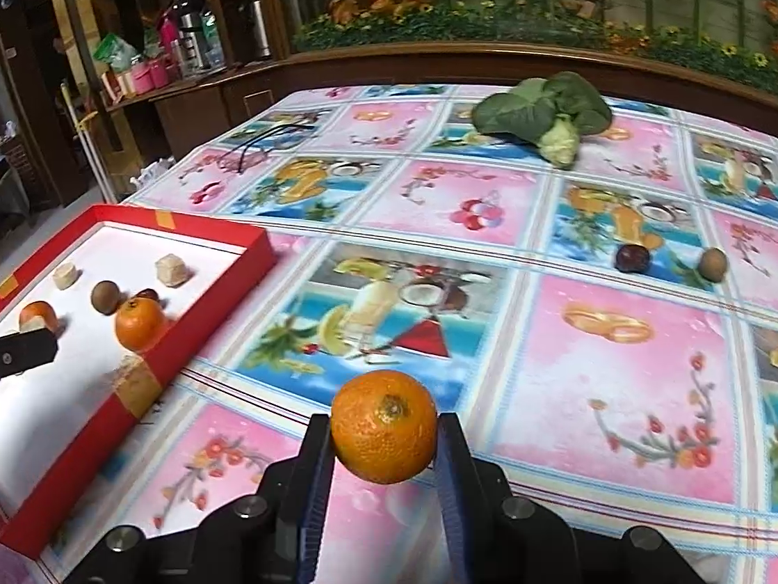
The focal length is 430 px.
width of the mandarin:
0.03m
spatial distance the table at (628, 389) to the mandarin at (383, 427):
0.14m
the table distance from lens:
0.18m
